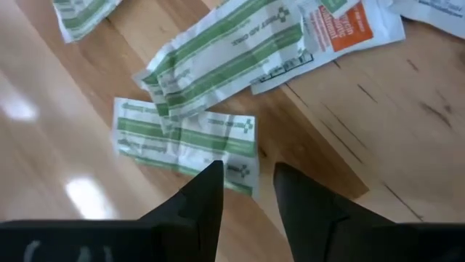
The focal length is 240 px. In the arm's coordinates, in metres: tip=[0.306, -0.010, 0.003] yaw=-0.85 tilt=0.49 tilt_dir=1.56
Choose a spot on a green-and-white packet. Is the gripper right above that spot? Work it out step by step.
Green-and-white packet: at (232, 156)
Where the gripper would land: (258, 172)
Offset right in the picture ≈ -0.012 m
Offset up in the picture ≈ 0.007 m
Picture right, in the arm's axes = (cos(yaw), sin(yaw)) = (cos(-0.85), sin(-0.85)) = (0.660, -0.751)
Picture up, in the arm's axes = (-sin(yaw), cos(yaw)) = (0.751, 0.660)
Move = offset right × picture right + offset up × picture up = -0.012 × (0.660, -0.751) + 0.007 × (0.751, 0.660) = (-0.003, 0.014) m
Goal = tip + move = (0.306, -0.010) + (-0.003, 0.014) = (0.303, 0.004) m
Length of the move = √((-0.003)² + 0.014²) = 0.014 m
Lined up (within 0.02 m)? 0.014 < 0.02, so yes
